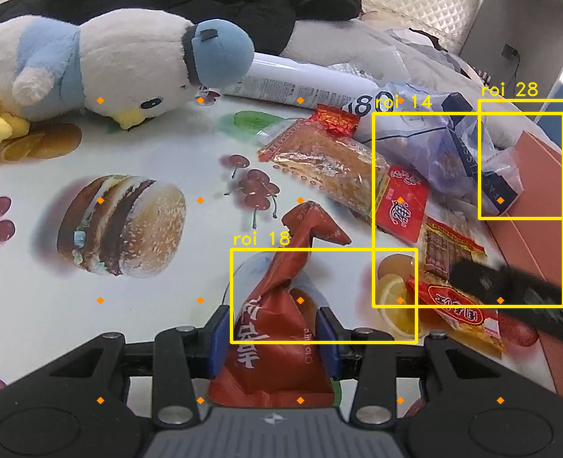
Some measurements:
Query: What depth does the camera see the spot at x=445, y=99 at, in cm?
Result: 31.0 centimetres
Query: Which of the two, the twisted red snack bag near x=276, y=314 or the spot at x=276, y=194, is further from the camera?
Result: The spot at x=276, y=194
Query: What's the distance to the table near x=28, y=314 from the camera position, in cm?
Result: 13.3 centimetres
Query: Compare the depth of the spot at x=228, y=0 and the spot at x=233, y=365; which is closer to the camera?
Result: The spot at x=233, y=365
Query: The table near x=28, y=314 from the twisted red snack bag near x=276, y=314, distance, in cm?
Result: 12.8 centimetres
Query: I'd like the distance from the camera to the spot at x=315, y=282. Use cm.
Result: 21.1 centimetres
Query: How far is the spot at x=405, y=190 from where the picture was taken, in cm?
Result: 31.5 centimetres
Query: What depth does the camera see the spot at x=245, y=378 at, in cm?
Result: 13.0 centimetres
